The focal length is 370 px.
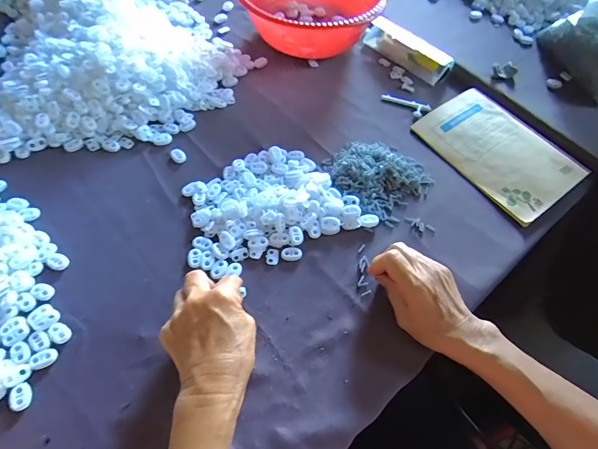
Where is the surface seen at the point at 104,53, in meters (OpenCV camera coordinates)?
(-0.259, -0.230, 0.528)

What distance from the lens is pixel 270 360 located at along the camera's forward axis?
368mm

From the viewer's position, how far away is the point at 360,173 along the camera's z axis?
0.46 meters

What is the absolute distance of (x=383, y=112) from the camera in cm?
55.7

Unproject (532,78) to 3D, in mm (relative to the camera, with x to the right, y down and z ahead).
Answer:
(382, -239, 580)

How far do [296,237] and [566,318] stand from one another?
2.239ft

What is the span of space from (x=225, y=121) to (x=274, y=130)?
7.4 centimetres

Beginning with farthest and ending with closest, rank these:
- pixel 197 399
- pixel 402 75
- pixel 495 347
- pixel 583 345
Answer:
pixel 583 345
pixel 402 75
pixel 495 347
pixel 197 399

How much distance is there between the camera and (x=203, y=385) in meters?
0.29

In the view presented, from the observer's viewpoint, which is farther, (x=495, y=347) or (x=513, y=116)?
(x=513, y=116)

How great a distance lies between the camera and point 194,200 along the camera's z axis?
0.46m

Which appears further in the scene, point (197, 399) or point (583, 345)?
point (583, 345)

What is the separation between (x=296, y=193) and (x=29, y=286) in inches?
11.56

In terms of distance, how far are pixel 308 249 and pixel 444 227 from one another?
17.0 centimetres

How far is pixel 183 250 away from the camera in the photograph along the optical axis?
0.43 meters

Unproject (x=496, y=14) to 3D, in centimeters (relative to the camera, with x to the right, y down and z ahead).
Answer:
(37.8, -40.0, 68.3)

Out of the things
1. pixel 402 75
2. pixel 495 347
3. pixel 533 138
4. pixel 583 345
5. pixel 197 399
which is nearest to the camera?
pixel 197 399

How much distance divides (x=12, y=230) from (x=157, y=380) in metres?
0.24

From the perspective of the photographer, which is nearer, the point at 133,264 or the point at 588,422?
the point at 588,422

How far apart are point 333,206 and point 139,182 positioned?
24.5 centimetres

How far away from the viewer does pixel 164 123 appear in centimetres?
53.8

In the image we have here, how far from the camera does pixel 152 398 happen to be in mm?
348

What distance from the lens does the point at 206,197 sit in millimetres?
465
